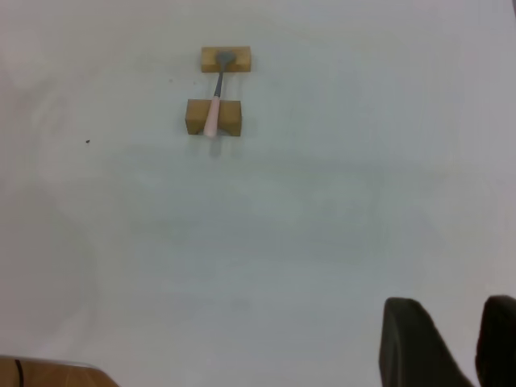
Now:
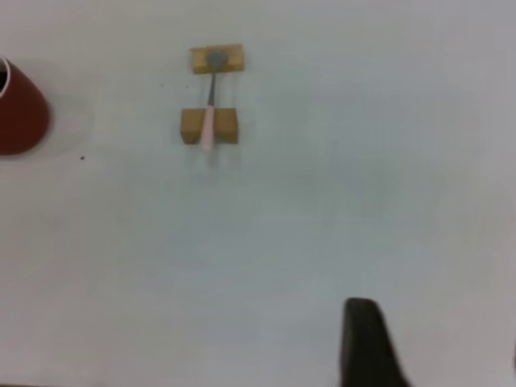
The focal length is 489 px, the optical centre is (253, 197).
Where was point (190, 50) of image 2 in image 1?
[200, 49]
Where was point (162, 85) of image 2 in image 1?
[170, 80]
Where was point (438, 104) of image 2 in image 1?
[437, 113]
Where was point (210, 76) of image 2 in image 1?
[217, 74]
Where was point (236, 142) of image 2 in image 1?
[239, 135]
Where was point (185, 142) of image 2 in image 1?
[189, 131]
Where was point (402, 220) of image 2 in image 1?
[399, 217]
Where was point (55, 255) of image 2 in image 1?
[49, 230]
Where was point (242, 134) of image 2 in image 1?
[245, 128]
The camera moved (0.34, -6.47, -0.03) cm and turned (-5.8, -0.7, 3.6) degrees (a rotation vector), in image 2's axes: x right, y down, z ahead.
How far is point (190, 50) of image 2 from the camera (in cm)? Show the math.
Match in image 1: (200, 49)
Lens distortion: small
Corrected for the turn = (200, 49) rotated by (5.8, 0.7, -3.6) degrees = (193, -3)
Parallax in y = -3 - 50 = -53 px
Pixels from centre = -3 - 197 = -200 px
Depth = (focal length * move down - pixels from centre * move ahead) / parallax = (489 * (-6.47) - (-200) * (-0.03)) / (-53) = (-3163.83 - 6) / (-53) = -3169.83 / (-53) = 59.8 cm
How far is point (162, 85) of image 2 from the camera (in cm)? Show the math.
Match in image 1: (170, 80)
Lens distortion: small
Corrected for the turn = (170, 80) rotated by (5.8, 0.7, -3.6) degrees = (165, 32)
Parallax in y = 32 - 85 = -53 px
Pixels from centre = 32 - 197 = -165 px
Depth = (focal length * move down - pixels from centre * move ahead) / parallax = (489 * (-6.47) - (-165) * (-0.03)) / (-53) = (-3163.83 - 4.95) / (-53) = -3168.78 / (-53) = 59.8 cm
